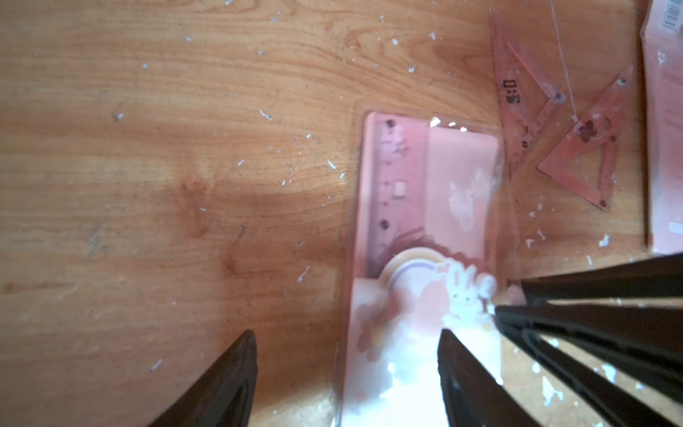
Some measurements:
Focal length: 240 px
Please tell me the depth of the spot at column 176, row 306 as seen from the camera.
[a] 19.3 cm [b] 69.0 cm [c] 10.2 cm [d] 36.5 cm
[c]
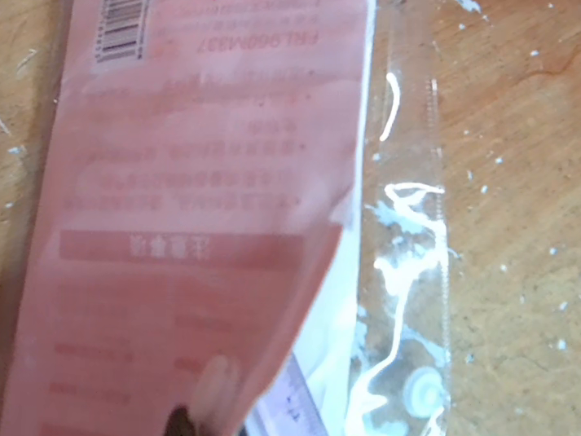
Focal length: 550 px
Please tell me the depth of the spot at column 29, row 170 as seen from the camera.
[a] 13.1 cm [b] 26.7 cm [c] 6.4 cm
[a]
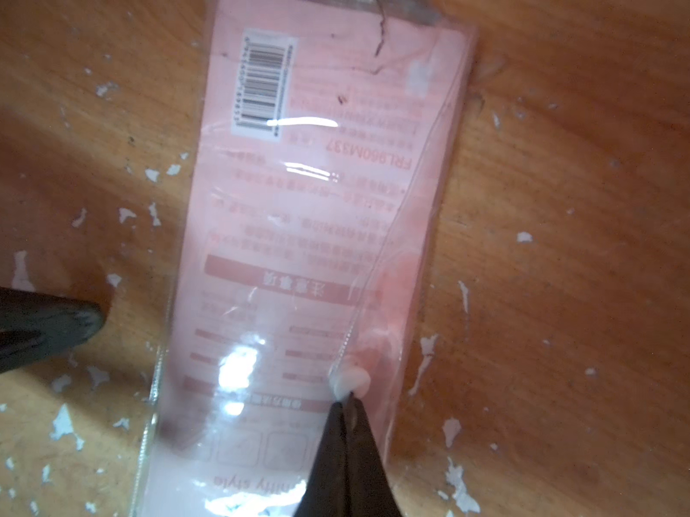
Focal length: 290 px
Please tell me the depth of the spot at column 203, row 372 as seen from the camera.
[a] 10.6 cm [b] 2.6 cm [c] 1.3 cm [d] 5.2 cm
[a]
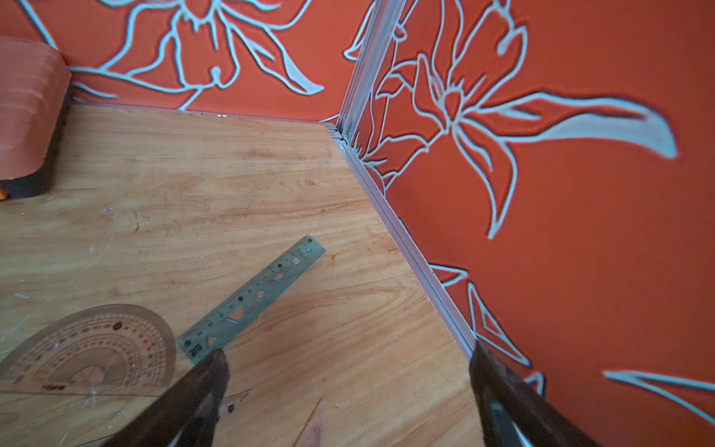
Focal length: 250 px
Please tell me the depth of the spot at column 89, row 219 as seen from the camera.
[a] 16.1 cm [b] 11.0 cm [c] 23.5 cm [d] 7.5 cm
[c]
